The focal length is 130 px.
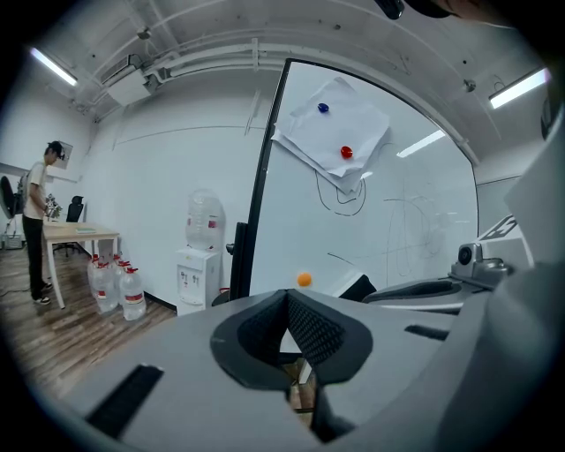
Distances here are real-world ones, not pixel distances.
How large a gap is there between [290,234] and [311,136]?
8.87 inches

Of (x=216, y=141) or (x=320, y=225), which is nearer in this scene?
(x=320, y=225)

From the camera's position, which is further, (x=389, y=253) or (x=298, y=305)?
(x=389, y=253)

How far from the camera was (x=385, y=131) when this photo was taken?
0.26m

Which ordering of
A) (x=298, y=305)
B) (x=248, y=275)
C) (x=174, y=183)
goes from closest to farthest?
(x=298, y=305) → (x=248, y=275) → (x=174, y=183)

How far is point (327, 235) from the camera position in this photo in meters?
0.27

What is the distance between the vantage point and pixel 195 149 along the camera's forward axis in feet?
3.93

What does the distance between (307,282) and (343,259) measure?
92 mm

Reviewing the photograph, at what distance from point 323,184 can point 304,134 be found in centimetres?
12.5

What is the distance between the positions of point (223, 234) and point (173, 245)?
0.61 meters

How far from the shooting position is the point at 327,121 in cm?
27.1

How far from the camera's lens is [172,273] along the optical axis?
114.7 centimetres

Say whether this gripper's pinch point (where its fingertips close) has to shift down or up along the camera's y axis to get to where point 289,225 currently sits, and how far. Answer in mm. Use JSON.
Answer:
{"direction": "up", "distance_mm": 53}

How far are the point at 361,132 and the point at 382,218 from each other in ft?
0.74

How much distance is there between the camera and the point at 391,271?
0.28 m

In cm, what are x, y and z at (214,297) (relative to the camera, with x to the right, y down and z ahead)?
(-61.3, 64.2, 101.3)

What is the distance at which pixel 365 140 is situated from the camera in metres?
0.27

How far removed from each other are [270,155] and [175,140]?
1812mm

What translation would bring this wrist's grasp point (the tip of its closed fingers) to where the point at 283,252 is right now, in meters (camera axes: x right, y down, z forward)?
(-0.008, 0.001, 0.155)

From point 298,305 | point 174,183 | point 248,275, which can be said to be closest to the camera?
point 298,305

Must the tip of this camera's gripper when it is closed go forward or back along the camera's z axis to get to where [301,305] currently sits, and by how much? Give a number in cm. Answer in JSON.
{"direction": "back", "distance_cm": 2.2}

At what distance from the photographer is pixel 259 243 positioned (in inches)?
10.33

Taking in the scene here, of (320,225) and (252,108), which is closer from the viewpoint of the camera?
(320,225)

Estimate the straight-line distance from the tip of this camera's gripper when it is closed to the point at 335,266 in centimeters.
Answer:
19.3

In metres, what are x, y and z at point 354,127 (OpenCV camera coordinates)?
(0.182, -0.252, 0.274)

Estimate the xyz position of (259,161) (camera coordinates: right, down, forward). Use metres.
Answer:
(-0.050, -0.136, 0.263)

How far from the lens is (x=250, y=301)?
8.6 cm
